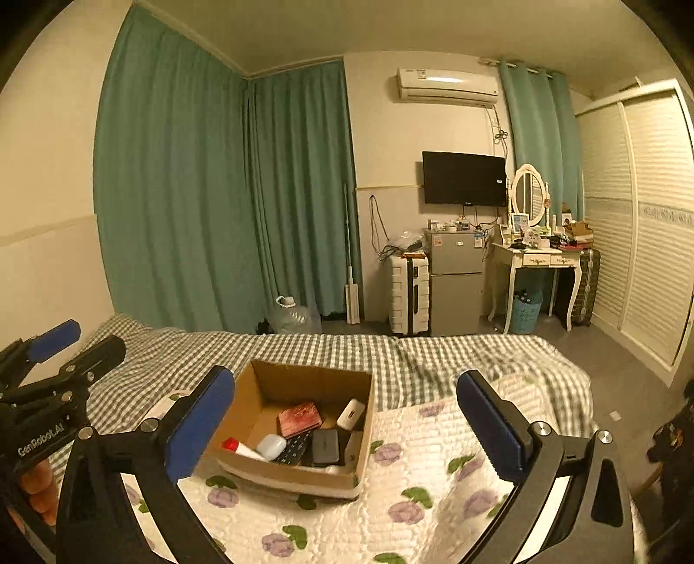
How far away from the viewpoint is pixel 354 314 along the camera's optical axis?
2423 mm

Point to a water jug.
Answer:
(293, 317)

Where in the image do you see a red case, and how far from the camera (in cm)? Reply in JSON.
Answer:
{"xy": [300, 419], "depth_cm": 41.4}

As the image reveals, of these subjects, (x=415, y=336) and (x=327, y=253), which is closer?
(x=415, y=336)

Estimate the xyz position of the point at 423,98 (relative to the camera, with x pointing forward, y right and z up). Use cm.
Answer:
(174.1, 63.7, 161.1)

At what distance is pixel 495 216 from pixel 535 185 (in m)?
0.50

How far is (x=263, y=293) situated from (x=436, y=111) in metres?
2.27

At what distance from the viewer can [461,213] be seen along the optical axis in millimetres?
2002

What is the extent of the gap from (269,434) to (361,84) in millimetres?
2507

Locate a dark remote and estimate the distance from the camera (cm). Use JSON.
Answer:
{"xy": [294, 448], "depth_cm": 36.9}

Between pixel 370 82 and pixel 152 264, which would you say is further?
pixel 370 82

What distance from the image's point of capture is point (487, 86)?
1.50m

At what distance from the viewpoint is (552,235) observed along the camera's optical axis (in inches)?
67.44

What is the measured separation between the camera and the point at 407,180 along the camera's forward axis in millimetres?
2019

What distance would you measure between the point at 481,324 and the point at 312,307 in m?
1.52

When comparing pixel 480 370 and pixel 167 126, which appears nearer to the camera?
pixel 480 370

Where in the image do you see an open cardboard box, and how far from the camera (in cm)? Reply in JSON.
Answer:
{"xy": [260, 404], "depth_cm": 46.1}

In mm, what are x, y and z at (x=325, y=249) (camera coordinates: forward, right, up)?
(2307, -184, 367)

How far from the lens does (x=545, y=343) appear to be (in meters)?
0.52

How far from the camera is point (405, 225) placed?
2117mm

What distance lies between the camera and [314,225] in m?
2.25

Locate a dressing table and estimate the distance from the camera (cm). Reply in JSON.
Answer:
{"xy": [538, 260], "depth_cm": 159.4}

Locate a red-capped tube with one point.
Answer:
(241, 449)
